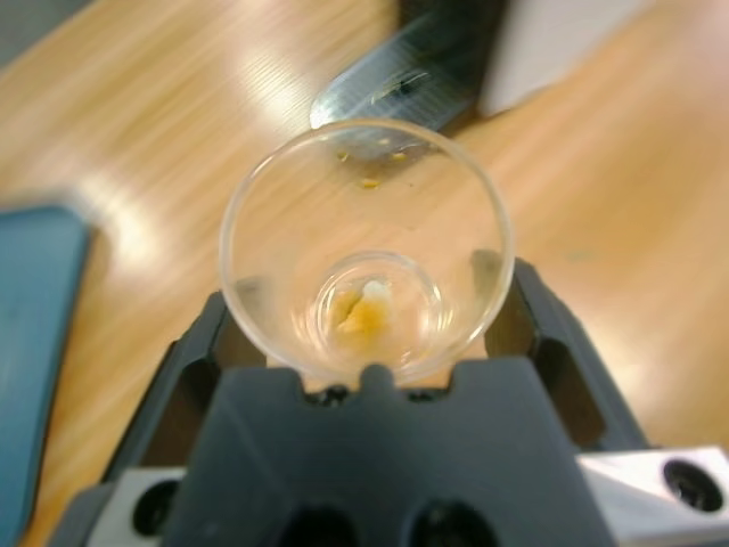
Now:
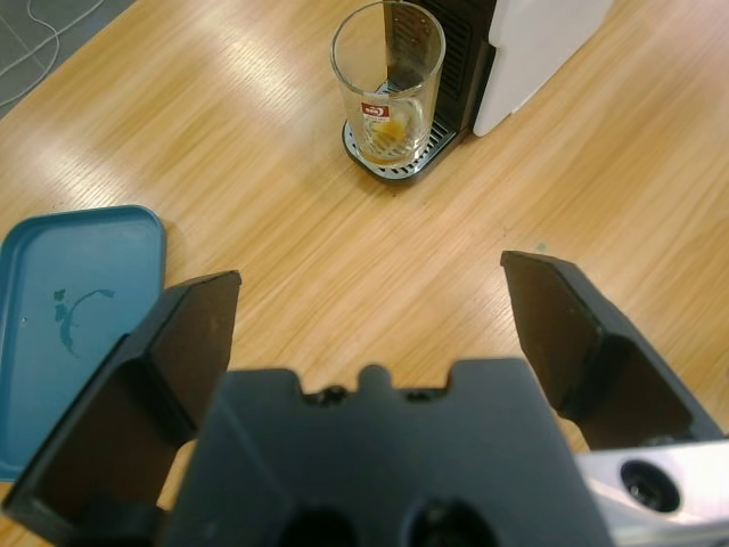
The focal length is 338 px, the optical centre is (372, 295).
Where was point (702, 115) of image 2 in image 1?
out of view
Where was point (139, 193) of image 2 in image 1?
[82, 178]
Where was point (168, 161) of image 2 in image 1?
[119, 143]
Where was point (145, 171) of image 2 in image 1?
[93, 154]
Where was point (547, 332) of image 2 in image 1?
on the gripper
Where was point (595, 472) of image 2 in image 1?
on the gripper
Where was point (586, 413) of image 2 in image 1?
on the gripper
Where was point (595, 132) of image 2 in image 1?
[646, 109]
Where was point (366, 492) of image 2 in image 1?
on the gripper
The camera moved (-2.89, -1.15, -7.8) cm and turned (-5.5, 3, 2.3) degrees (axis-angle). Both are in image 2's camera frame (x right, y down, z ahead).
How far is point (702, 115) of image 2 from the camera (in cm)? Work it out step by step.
Match in image 1: out of view, so can't triangulate
Depth ≈ 29.9 cm
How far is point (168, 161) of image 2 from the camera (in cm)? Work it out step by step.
Match in image 1: (119, 143)
Lens distortion: small
With the camera's turn undone = (119, 143) rotated by (5.5, -3, -2.3) degrees = (69, 106)
Shift in x = 69 - 168 = -99 px
Pixels from centre = 69 - 372 = -303 px
Depth = (focal length × move right - pixels from centre × move ahead) / shift = (338 × (-2.89) - (-303) × (-7.8)) / (-99) = (-976.82 - 2363.4) / (-99) = -3340.22 / (-99) = 33.7 cm
